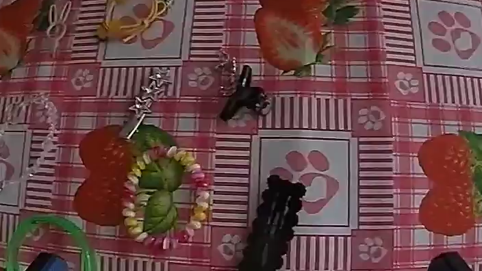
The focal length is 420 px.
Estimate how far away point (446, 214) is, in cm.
28.0
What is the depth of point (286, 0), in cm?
32.6
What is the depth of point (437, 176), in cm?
28.6
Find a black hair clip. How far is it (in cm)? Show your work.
Location: (272, 231)
Edges: (251, 229), (290, 242)
Apparent size = √((290 - 251)² + (242 - 229)²) = 41 px
Real size ≈ 2.8 cm
Distance = focal length · real size / apparent size = 420 · 2.8 / 41 = 28.7 cm
